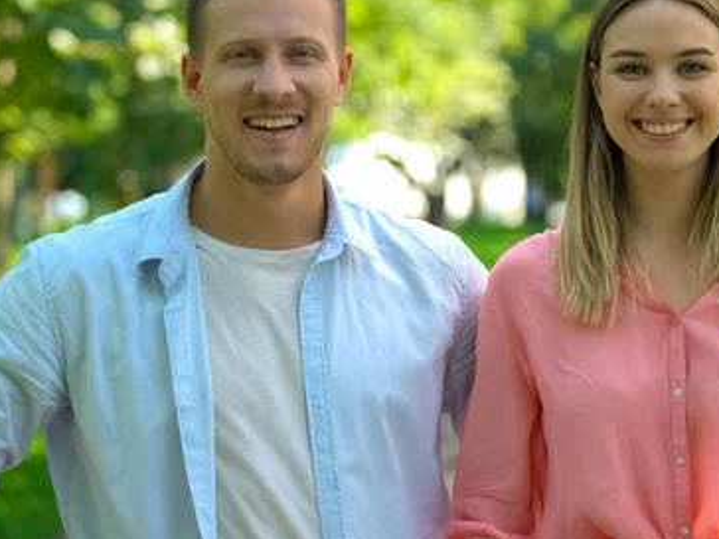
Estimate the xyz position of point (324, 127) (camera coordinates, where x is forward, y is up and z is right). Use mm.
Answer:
(3526, 274, -67)

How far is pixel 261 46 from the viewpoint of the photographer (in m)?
3.46

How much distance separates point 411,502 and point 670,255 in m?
0.70

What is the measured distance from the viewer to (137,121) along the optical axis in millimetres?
26385

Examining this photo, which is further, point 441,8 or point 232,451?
point 441,8

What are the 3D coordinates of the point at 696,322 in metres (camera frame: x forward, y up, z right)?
(3.44, -0.10, 0.63)

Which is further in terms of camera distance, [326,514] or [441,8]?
[441,8]

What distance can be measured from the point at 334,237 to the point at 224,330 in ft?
0.94

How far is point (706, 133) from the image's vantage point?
3.52m

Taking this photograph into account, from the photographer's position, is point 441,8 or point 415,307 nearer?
point 415,307

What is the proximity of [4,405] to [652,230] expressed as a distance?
1.30 m

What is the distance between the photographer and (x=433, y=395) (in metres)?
3.60

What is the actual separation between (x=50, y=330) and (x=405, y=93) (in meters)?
26.8

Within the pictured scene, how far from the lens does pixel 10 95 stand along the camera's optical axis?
523 inches

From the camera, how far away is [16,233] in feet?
172

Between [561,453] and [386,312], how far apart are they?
45 centimetres

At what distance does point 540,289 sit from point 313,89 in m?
0.58

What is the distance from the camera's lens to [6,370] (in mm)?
3401

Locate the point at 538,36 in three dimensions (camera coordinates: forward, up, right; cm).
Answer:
(4639, 592, 454)

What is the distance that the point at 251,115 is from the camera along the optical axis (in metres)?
3.44

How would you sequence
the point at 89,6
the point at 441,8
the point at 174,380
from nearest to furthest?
1. the point at 174,380
2. the point at 89,6
3. the point at 441,8

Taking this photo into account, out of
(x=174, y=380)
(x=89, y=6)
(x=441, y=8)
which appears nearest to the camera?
(x=174, y=380)

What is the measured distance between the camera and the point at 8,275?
347 centimetres
